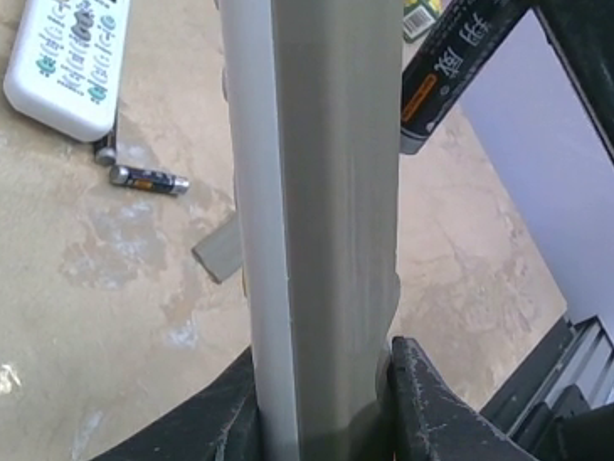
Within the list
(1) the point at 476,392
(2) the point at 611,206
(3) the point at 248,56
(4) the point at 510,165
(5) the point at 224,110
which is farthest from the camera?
(4) the point at 510,165

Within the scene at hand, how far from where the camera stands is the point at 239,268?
0.38 metres

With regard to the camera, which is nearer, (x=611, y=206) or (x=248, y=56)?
(x=248, y=56)

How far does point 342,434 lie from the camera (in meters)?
0.10

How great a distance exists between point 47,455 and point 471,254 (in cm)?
45.1

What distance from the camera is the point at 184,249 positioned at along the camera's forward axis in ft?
1.15

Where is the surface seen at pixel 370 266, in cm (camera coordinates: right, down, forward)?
(0.9, 0.5, 9.5)

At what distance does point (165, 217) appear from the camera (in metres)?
0.35

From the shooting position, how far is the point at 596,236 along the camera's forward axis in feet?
2.52

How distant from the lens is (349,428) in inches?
3.94

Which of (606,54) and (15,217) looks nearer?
(606,54)

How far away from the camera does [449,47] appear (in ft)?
0.30

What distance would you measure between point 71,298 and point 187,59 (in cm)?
19.8

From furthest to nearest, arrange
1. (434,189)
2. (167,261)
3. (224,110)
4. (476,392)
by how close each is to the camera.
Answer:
(434,189) → (476,392) → (224,110) → (167,261)

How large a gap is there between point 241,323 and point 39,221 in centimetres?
11.4

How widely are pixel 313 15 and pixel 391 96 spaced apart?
0.02m

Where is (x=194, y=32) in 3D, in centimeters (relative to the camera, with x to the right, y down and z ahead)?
(-7.5, -13.3, 45.1)

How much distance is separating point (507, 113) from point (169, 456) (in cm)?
78.2

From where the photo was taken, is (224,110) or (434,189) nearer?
(224,110)

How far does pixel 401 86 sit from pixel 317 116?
2.1cm

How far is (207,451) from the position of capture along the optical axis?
0.08 meters

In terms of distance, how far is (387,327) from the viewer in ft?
0.35

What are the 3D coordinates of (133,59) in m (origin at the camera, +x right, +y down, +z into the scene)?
(-0.100, -0.099, 0.393)
